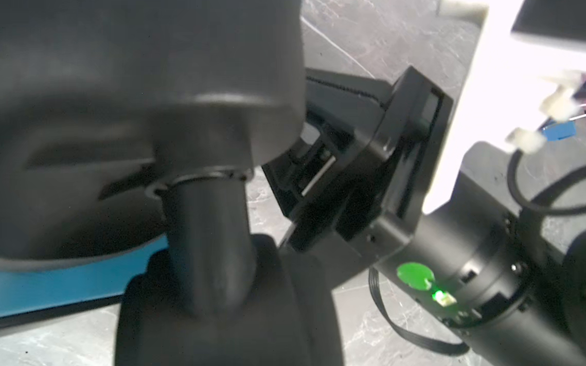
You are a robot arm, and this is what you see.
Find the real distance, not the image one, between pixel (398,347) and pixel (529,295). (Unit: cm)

Approximately 21.6 centimeters

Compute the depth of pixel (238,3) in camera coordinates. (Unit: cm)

Approximately 5.4 centimeters

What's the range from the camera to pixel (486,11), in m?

Approximately 0.106 meters

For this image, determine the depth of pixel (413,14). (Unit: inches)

Approximately 16.6 inches

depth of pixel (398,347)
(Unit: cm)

Approximately 33.9 centimeters

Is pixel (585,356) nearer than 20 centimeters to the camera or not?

Yes

